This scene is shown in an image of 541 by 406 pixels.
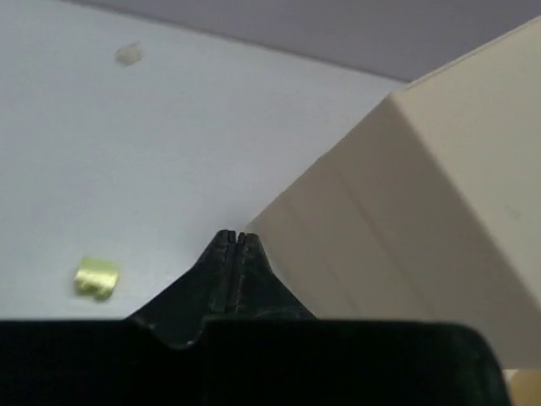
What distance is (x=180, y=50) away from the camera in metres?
0.510

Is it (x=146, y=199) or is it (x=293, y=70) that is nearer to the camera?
(x=146, y=199)

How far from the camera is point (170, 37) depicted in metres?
0.508

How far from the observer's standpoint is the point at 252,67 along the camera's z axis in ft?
1.767

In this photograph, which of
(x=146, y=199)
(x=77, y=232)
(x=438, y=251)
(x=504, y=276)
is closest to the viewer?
(x=504, y=276)

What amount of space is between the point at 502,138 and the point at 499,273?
0.090m

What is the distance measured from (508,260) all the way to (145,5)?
414mm

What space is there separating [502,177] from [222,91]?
0.323m

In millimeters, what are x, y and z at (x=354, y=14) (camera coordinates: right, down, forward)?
(89, -199, 489)

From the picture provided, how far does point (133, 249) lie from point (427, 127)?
0.908 feet

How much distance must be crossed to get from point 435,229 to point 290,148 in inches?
11.03

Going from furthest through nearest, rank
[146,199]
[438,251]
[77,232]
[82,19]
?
[82,19]
[146,199]
[77,232]
[438,251]

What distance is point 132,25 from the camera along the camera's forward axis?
494 mm

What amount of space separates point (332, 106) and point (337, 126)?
0.027 meters

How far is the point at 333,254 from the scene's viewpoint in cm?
34.7

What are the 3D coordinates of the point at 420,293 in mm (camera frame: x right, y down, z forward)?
(92, 55, 290)

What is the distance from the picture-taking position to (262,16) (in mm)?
490

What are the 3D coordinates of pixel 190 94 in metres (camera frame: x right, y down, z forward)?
(-0.086, -0.116, 0.496)

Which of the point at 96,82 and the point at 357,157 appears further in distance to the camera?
the point at 96,82

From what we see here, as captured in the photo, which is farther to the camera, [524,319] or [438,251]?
[438,251]

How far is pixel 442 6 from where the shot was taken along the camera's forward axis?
48.0 cm

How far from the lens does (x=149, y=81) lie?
1.587 feet

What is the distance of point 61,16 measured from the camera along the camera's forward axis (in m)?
0.472
